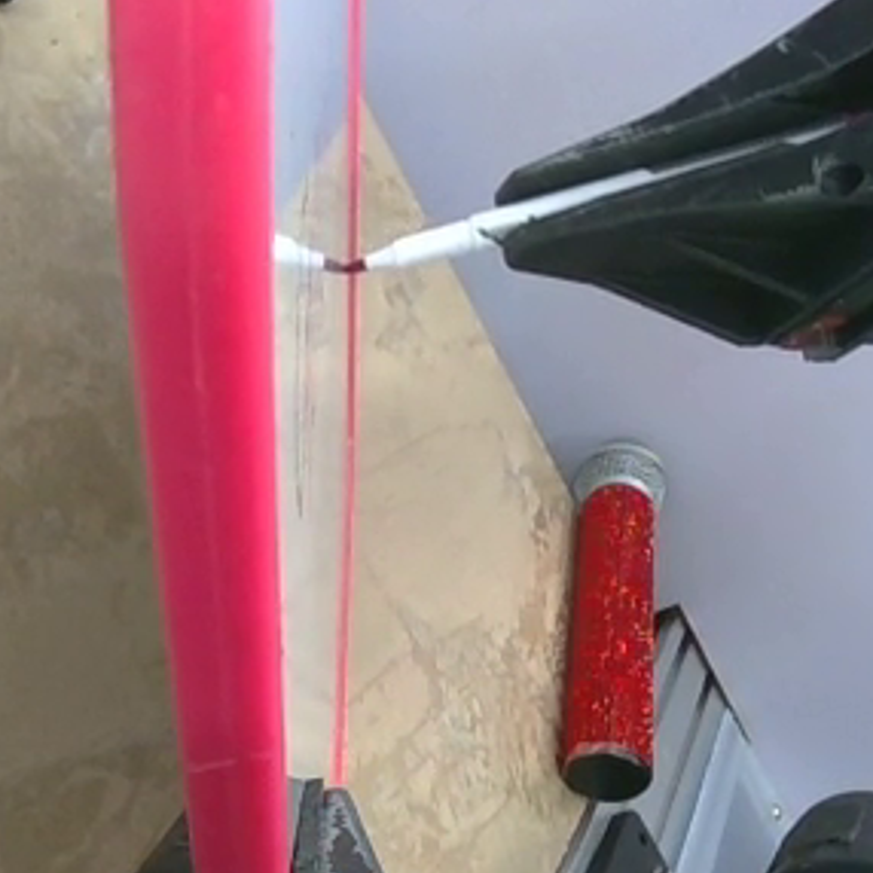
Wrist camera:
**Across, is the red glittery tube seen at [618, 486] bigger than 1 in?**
yes

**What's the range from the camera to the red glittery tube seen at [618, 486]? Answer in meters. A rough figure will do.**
about 0.65 m

